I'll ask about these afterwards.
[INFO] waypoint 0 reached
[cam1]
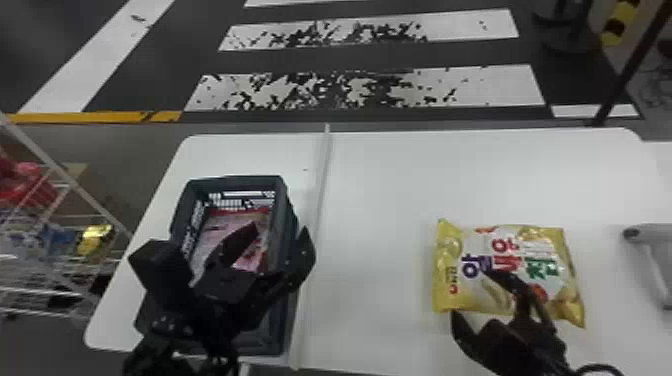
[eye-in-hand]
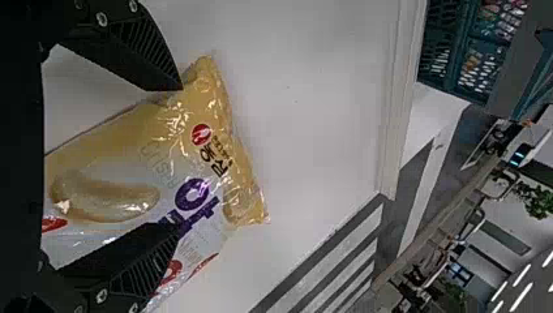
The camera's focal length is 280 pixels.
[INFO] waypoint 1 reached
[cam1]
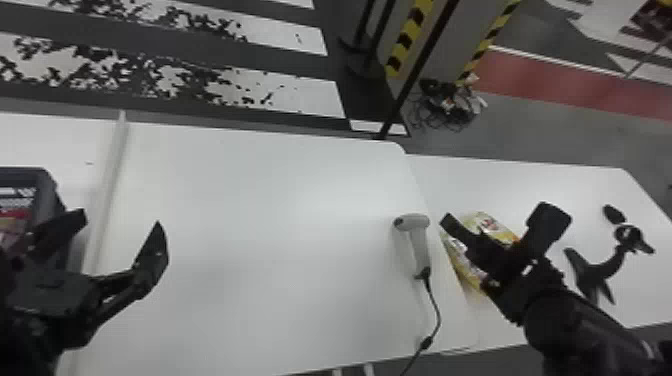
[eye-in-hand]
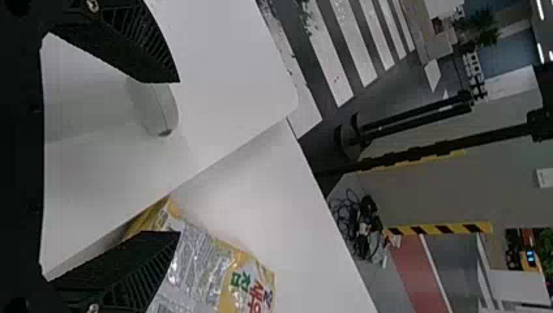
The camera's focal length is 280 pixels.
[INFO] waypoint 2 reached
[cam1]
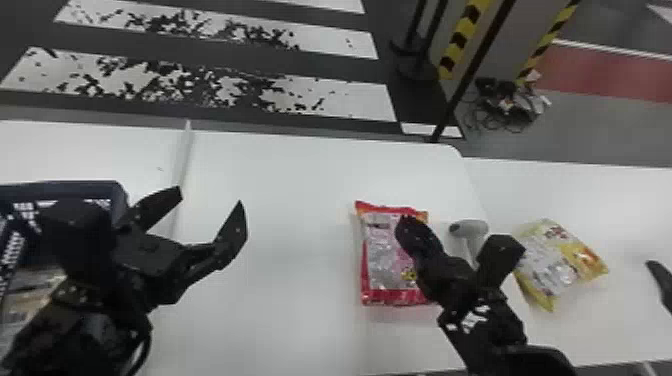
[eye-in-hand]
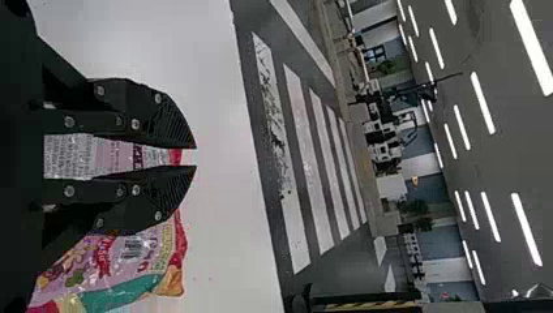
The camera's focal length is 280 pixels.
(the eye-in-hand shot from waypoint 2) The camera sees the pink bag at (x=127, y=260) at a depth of 233 mm.
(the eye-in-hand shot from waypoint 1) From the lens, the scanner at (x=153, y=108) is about 314 mm away.
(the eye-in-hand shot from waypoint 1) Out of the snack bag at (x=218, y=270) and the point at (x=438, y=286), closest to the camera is the snack bag at (x=218, y=270).
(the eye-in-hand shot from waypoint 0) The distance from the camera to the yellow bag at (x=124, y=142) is 200 mm.
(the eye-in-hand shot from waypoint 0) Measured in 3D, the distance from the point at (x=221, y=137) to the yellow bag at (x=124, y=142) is 70 mm.
